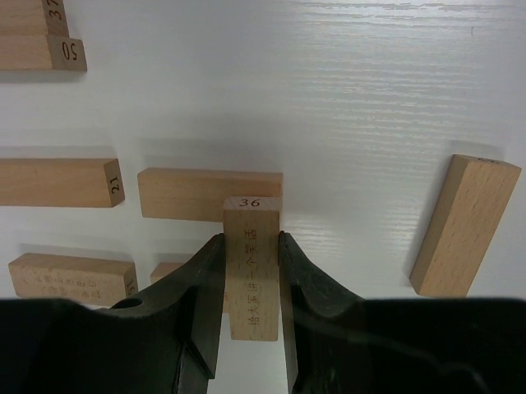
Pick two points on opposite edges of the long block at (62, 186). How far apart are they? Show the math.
Real size ≈ 2.6 cm
Endpoints: (62, 159), (62, 206)
Apparent size = 206 − 159 = 47 px
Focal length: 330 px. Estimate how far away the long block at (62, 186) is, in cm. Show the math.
Depth = focal length × real size / apparent size = 330 × 2.6 / 47 = 18.3 cm
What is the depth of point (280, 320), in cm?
19.0
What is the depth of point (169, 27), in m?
0.153
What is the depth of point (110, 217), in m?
0.192
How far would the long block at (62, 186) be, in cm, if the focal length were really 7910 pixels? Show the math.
Depth = focal length × real size / apparent size = 7910 × 2.6 / 47 = 437.6 cm
